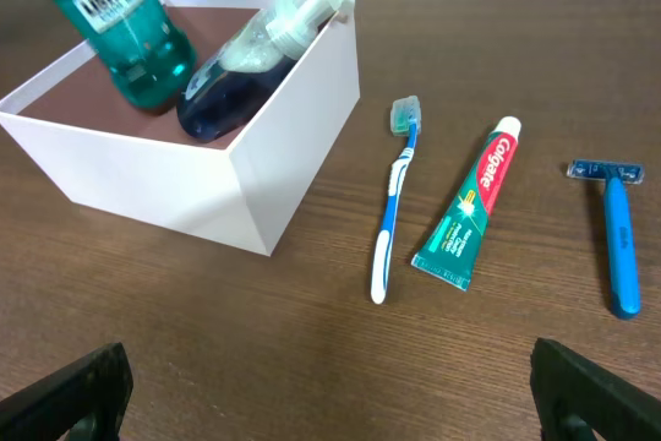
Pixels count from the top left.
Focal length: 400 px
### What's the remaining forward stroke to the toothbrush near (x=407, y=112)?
Around 26.2cm.

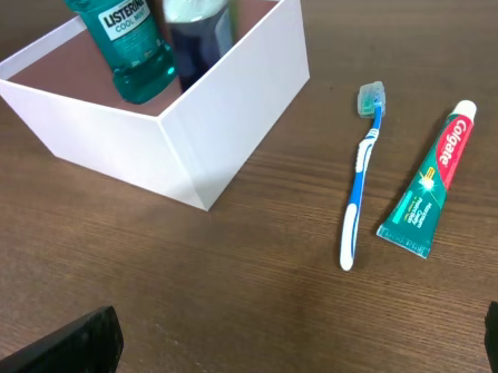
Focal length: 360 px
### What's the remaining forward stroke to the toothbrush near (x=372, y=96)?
Around 26.1cm.

